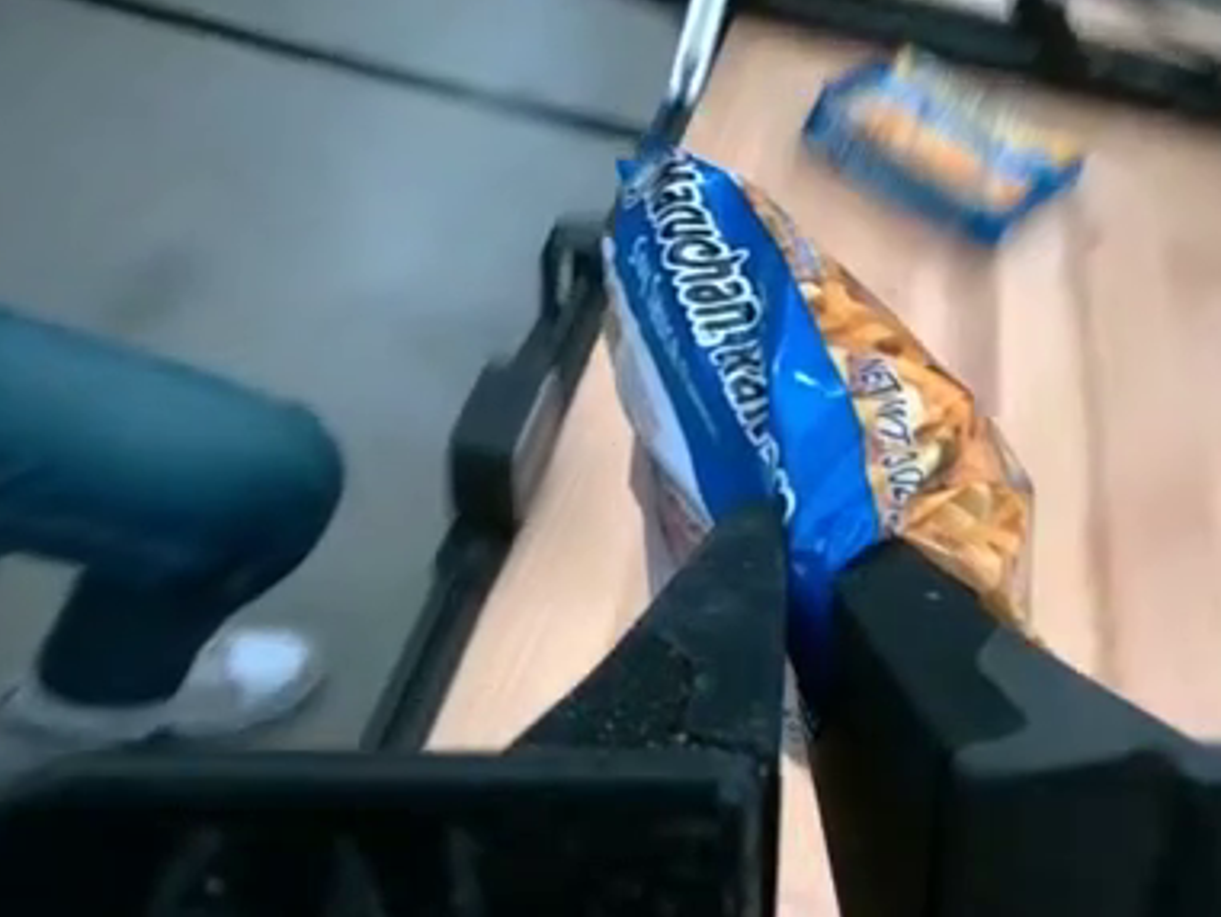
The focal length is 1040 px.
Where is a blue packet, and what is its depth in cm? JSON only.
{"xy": [918, 139], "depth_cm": 57.0}
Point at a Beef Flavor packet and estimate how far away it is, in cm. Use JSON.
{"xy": [799, 405], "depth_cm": 10.6}
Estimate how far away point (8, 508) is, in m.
0.634
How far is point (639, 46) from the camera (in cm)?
238.6
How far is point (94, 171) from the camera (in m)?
1.804
